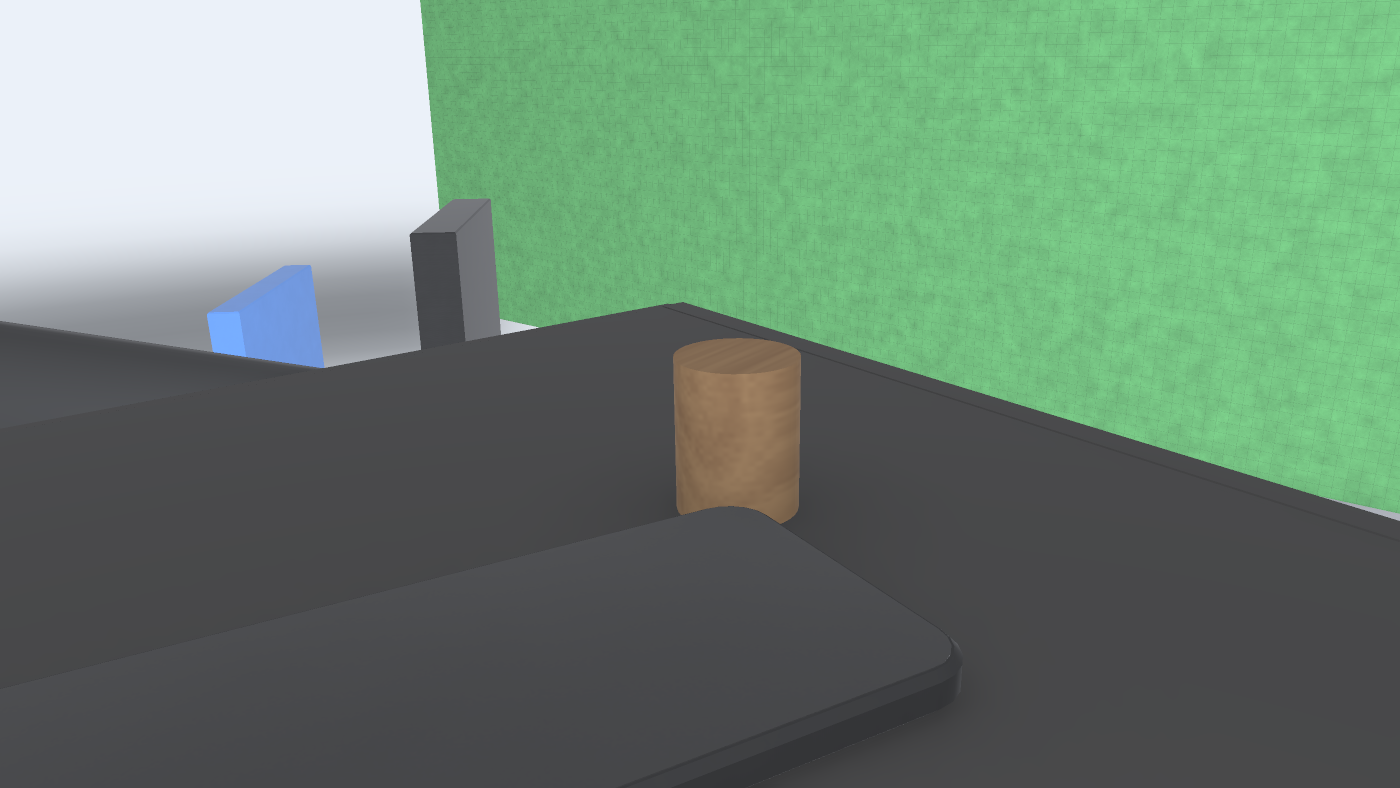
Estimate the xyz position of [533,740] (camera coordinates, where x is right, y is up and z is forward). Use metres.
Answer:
(-0.024, -0.050, 0.157)

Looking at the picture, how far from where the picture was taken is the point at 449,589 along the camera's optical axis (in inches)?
7.88

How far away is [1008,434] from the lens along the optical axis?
296mm

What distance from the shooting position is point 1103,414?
3.917 metres

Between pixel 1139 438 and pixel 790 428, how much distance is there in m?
3.941

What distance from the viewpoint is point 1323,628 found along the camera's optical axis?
0.649 ft

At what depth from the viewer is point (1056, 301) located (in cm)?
392.0

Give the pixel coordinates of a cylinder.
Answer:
(737, 426)

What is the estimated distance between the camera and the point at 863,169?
4.279 m

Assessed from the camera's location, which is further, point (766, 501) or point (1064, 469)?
point (1064, 469)

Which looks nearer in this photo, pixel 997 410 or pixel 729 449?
pixel 729 449

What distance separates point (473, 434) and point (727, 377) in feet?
0.334

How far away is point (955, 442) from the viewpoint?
29.0 centimetres

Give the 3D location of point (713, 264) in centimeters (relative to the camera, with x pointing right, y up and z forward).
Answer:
(6.1, 58.9, 488.6)

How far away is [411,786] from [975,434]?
19.3 centimetres

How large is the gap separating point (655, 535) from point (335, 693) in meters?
0.073

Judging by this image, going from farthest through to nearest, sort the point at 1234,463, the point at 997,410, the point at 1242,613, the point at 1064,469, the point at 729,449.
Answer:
the point at 1234,463, the point at 997,410, the point at 1064,469, the point at 729,449, the point at 1242,613

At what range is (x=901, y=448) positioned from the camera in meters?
0.287
